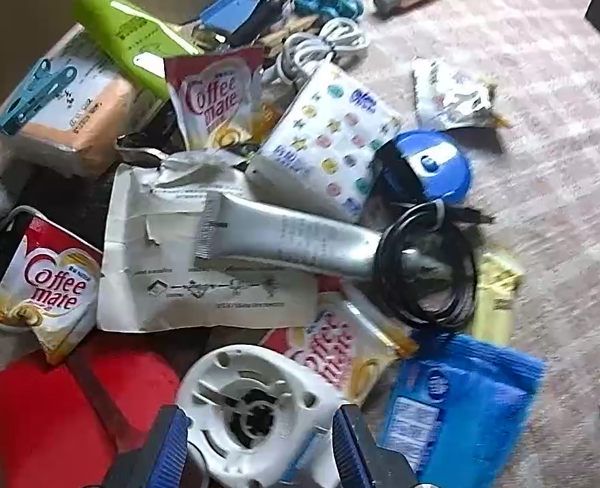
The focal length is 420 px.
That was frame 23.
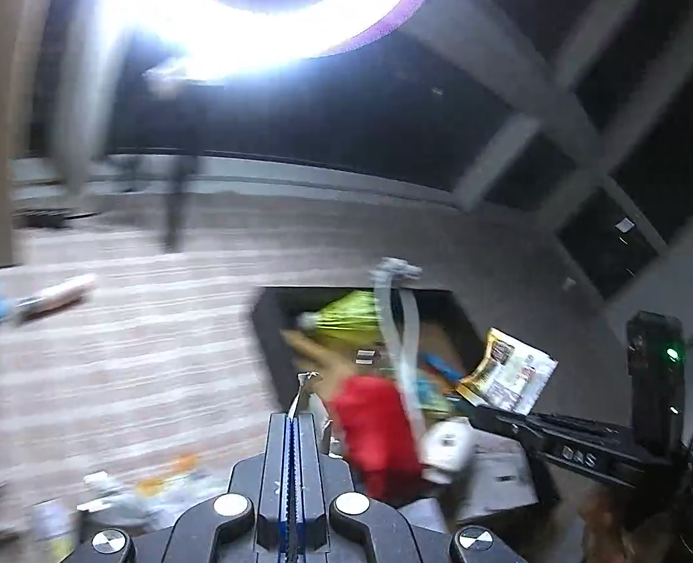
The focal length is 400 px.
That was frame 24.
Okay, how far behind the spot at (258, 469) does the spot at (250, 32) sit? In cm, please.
21.1 centimetres
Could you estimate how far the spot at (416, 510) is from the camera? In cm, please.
26.9 centimetres
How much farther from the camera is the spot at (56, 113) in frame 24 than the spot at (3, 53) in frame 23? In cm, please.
6.5 centimetres
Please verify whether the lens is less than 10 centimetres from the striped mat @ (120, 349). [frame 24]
nope
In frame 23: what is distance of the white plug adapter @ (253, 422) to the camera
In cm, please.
13.2 centimetres
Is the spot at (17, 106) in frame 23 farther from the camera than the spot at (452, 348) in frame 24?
nope
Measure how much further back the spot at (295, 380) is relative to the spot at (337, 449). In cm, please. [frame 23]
3.0 centimetres
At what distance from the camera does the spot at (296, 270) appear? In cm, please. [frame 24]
43.3 centimetres
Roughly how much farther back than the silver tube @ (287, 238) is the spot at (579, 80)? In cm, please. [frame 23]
8.3 centimetres
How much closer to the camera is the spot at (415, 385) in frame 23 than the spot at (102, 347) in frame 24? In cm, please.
9.6 centimetres
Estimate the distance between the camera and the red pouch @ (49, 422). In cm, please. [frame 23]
13.5 centimetres
